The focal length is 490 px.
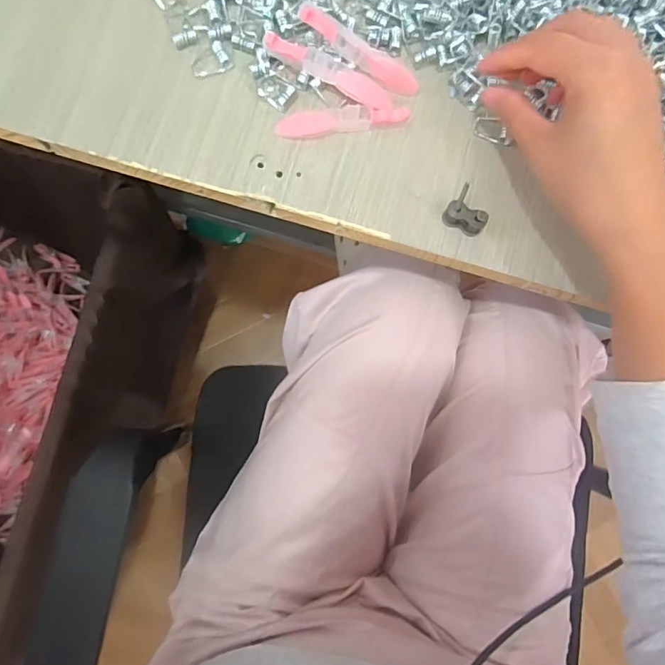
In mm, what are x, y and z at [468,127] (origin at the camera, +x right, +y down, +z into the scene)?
(83, -125, 297)

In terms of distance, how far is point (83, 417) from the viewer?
0.63 metres

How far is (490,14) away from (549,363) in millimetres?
224

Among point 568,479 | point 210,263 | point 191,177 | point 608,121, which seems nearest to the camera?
point 608,121

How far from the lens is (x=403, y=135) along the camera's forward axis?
294 mm

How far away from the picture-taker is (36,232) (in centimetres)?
107.3

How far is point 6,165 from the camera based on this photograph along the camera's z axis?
0.97 m

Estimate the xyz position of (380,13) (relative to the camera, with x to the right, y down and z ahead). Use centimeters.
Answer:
(3.0, -19.2, 29.9)

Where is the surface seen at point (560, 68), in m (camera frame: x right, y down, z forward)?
(0.108, -0.124, 0.228)

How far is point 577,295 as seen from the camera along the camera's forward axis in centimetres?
28.8

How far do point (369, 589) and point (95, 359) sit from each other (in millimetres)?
429

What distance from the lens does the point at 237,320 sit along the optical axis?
1.01 metres

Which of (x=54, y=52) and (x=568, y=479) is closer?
(x=54, y=52)

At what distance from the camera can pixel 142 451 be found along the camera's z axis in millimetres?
402

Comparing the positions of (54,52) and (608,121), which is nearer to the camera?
(608,121)

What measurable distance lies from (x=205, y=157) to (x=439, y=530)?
323 millimetres

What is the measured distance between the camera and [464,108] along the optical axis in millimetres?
297

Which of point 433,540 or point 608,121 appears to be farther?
point 433,540

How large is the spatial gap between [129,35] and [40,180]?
2.922ft

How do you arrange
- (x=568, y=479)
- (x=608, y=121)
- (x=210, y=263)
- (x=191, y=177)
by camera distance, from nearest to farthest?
(x=608, y=121) → (x=191, y=177) → (x=568, y=479) → (x=210, y=263)

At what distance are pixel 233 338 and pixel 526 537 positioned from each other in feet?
2.49

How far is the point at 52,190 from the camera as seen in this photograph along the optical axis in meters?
1.07

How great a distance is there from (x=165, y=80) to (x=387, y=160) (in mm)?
137
